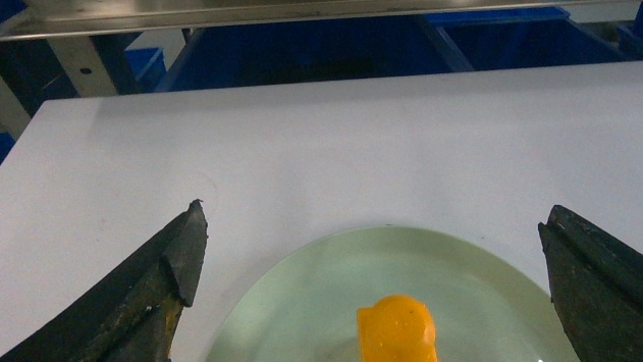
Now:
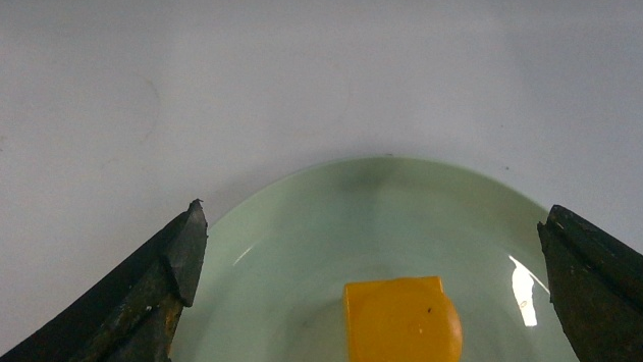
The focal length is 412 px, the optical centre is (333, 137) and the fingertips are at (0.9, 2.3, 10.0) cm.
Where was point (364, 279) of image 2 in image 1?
[368, 306]
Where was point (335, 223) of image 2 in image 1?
[350, 281]
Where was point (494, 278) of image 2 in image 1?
[480, 324]
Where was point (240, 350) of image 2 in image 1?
out of view
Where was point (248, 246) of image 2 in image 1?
[283, 298]
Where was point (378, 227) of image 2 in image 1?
[383, 283]
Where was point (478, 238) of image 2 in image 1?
[464, 291]
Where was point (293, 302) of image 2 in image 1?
[320, 340]
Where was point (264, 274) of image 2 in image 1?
[296, 320]
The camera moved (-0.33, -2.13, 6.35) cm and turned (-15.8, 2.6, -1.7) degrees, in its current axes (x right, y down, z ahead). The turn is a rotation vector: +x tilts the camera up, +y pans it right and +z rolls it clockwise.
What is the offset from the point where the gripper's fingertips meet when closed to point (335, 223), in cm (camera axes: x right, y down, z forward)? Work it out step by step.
Match in image 1: (350, 281)
Lens distortion: small
With the camera's turn undone = (350, 281) rotated by (15.8, -2.6, 1.7) degrees = (328, 162)
Disparity in y = 162 - 223 = -61 px
Pixels from centre = 162 - 137 = 25 px
Depth = (focal length × move down - pixels from centre × move ahead) / disparity = (412 × (-2.13) - 25 × 6.35) / (-61) = (-877.56 - 158.75) / (-61) = -1036.31 / (-61) = 17.0 cm
Right of the camera = (x - centre x) × depth / focal length = (335 - 333) × 17.0 / 412 = 0.1 cm
Down from the camera = (y - centre y) × depth / focal length = (223 - 137) × 17.0 / 412 = 3.5 cm
Offset = (right, down, depth) - fingertips = (0.1, 3.5, 17.0) - (0.9, 2.3, 10.0) = (-0.8, 1.2, 7.0) cm
Between the fingers? no
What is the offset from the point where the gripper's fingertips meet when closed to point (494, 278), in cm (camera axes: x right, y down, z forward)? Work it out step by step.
Match in image 1: (480, 324)
Lens distortion: small
With the camera's turn undone = (480, 324) rotated by (15.8, -2.6, 1.7) degrees = (445, 201)
Disparity in y = 201 - 278 = -77 px
Pixels from centre = 201 - 137 = 64 px
Depth = (focal length × move down - pixels from centre × move ahead) / disparity = (412 × (-2.13) - 64 × 6.35) / (-77) = (-877.56 - 406.4) / (-77) = -1283.96 / (-77) = 16.7 cm
Right of the camera = (x - centre x) × depth / focal length = (494 - 333) × 16.7 / 412 = 6.5 cm
Down from the camera = (y - centre y) × depth / focal length = (278 - 137) × 16.7 / 412 = 5.7 cm
Offset = (right, down, depth) - fingertips = (6.5, 5.7, 16.7) - (0.9, 2.3, 10.0) = (5.6, 3.4, 6.7) cm
Between the fingers? no
